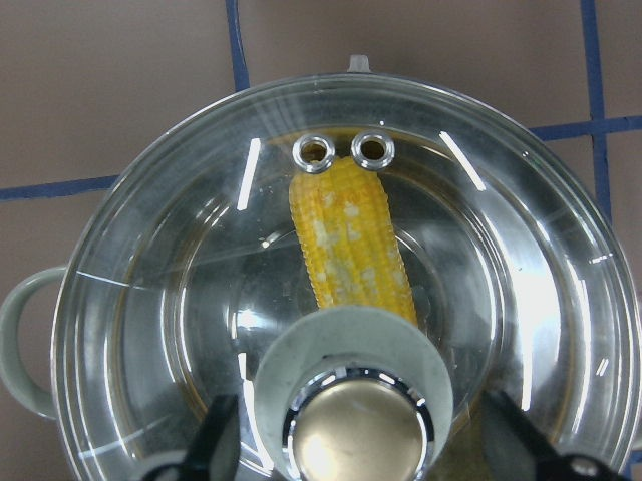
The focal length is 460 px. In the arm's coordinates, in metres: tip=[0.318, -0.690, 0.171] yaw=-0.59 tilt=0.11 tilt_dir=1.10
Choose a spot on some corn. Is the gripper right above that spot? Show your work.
Corn: pixel (337, 204)
Going straight down, the gripper lands at: (358, 411)
Offset right in the picture ≈ -0.006 m
Offset up in the picture ≈ 0.077 m
Picture right, in the arm's axes = (cos(yaw), sin(yaw)) = (cos(-0.59), sin(-0.59)) = (0.831, -0.556)
Picture up, in the arm's axes = (-sin(yaw), cos(yaw)) = (0.556, 0.831)
Move = offset right * picture right + offset up * picture up = -0.006 * (0.831, -0.556) + 0.077 * (0.556, 0.831) = (0.038, 0.067) m
Goal = tip + move = (0.318, -0.690) + (0.038, 0.067) = (0.356, -0.623) m
Length of the move = sqrt(0.038^2 + 0.067^2) = 0.077 m
Lined up (within 0.02 m)? 0.077 >= 0.02, so no
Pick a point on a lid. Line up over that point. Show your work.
Lid: pixel (188, 276)
Going straight down, the gripper lands at: (358, 411)
Offset right in the picture ≈ -0.086 m
Offset up in the picture ≈ 0.042 m
Picture right, in the arm's axes = (cos(yaw), sin(yaw)) = (cos(-0.59), sin(-0.59)) = (0.831, -0.556)
Picture up, in the arm's axes = (-sin(yaw), cos(yaw)) = (0.556, 0.831)
Move = offset right * picture right + offset up * picture up = -0.086 * (0.831, -0.556) + 0.042 * (0.556, 0.831) = (-0.048, 0.083) m
Goal = tip + move = (0.318, -0.690) + (-0.048, 0.083) = (0.270, -0.607) m
Length of the move = sqrt((-0.048)^2 + 0.083^2) = 0.096 m
Lined up to begin with (within 0.02 m)? 0.096 >= 0.02, so no
